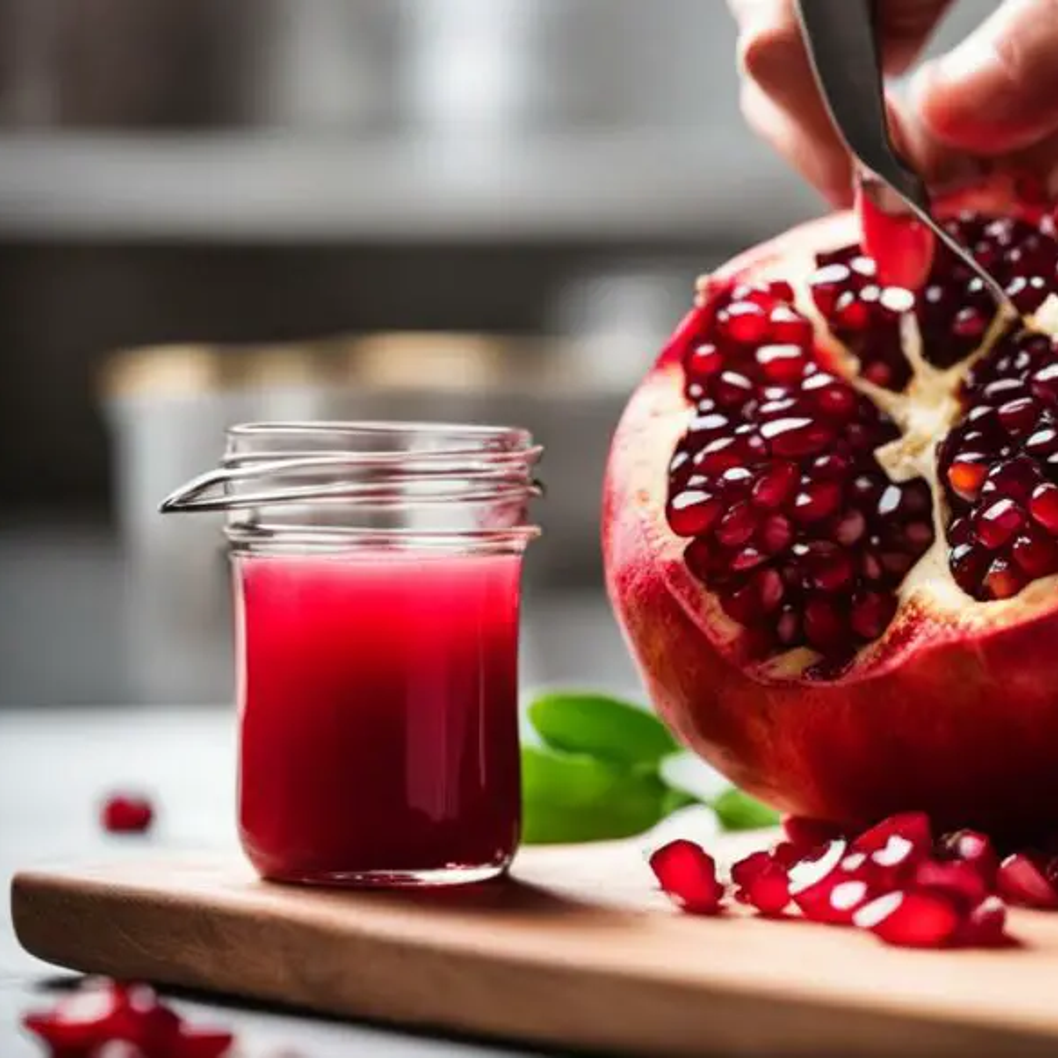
Input: Determine whether the glass jar is narrower than 0.03 m. (Y/N)
Output: N
Input: Please report the distance between the lens and the cut open pomegranate located at 982,530. Tell me briefly.
Output: It's roughly 0.551 m from the lens.
Input: what is distance between the glass jar located at 375,646 and the cut open pomegranate located at 982,530
Tell me briefly.
Output: Approximately 0.097 m.
Input: How far off is the pomegranate seed located at 910,919 from whoever took this picture? Tell me briefly.
Output: Roughly 0.485 m.
Input: In the real world which is larger: the glass jar or the pomegranate seed located at 910,919? Tell me briefly.
Output: I think the glass jar.
Input: For my lab report, what is the width of the pomegranate seed located at 910,919? Tell me briefly.
Output: 0.008 m or so.
